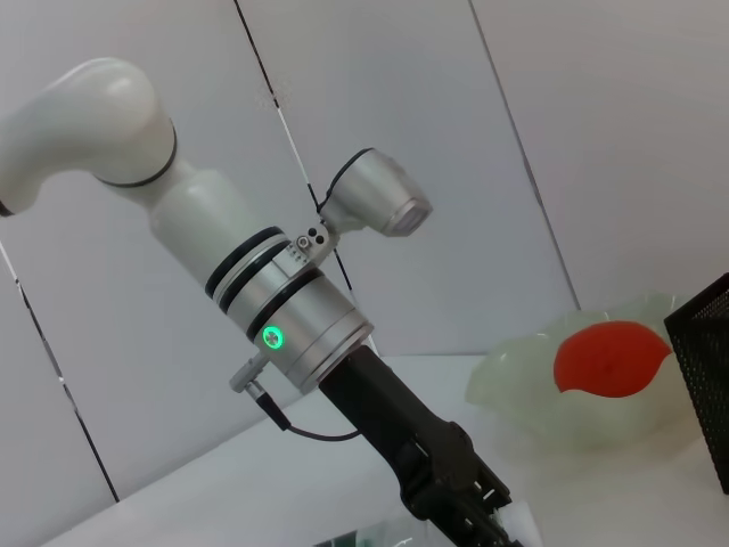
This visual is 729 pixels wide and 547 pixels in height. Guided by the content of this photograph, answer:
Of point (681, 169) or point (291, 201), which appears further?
point (291, 201)

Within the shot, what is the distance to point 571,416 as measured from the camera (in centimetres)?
48.7

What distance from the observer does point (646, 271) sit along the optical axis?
0.623 metres

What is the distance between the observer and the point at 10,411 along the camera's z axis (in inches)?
34.68

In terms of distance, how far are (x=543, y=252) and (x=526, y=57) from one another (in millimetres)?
193

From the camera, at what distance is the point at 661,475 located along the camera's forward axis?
0.444m

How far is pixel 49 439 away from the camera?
35.47 inches

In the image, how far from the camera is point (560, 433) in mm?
504

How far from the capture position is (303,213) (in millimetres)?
1033

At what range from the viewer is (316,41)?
2.889ft

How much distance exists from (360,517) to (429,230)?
0.385m

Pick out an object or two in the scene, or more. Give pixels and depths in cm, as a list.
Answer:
- translucent fruit plate (524,382): 60.7 cm
- orange (609,357): 53.3 cm

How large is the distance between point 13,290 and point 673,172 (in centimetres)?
78.6

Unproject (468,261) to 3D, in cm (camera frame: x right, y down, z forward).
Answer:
(11.3, -1.6, 80.5)

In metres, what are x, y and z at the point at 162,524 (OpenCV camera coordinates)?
(-0.223, 0.265, 0.739)

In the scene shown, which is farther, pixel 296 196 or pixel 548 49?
pixel 296 196

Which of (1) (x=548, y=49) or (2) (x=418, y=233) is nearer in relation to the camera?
(1) (x=548, y=49)

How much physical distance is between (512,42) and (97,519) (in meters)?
0.718
